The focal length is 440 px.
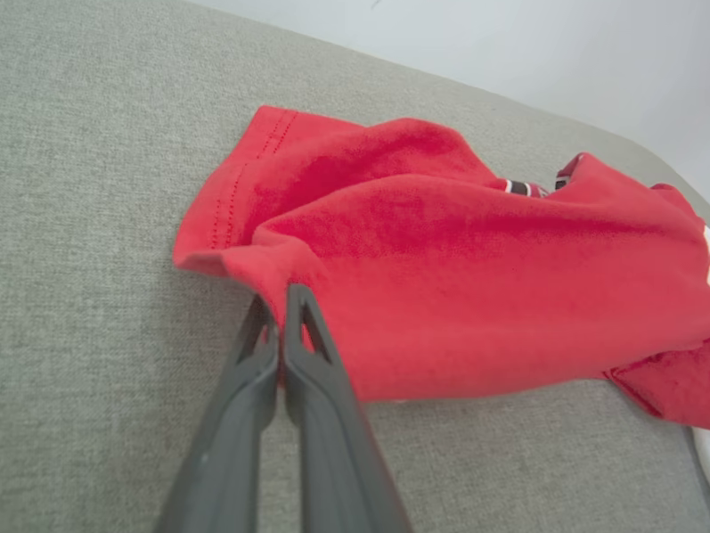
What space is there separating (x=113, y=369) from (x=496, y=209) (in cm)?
14.1

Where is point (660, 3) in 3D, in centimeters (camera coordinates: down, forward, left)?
(-37.1, 66.4, -42.7)

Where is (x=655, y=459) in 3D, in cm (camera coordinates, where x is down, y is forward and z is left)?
(8.4, 21.4, -13.0)

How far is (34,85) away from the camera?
0.154 meters

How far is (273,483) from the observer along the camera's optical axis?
0.399 feet

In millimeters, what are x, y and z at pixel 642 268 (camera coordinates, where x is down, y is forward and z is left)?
(1, 202, -118)

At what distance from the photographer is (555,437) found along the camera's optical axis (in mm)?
187

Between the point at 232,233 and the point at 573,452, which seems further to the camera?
the point at 573,452

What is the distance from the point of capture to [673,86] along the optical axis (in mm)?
817

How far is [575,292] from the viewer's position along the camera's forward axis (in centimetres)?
18.6

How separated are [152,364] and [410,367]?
0.075 meters

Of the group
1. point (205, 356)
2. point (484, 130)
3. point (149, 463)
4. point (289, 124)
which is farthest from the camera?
point (484, 130)

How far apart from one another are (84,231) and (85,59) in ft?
0.342

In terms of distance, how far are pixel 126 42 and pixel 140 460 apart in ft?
0.662

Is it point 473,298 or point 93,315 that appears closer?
point 93,315

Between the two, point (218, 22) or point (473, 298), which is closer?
point (473, 298)

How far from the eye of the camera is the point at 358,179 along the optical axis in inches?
6.95

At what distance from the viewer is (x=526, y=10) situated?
1.949 ft

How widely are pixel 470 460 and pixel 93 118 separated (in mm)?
190

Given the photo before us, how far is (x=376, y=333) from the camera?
0.138 metres

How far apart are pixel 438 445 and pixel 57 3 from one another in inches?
10.77

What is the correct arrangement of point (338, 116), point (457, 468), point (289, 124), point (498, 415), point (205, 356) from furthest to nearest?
point (338, 116)
point (289, 124)
point (498, 415)
point (457, 468)
point (205, 356)

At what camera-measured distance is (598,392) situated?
215 millimetres
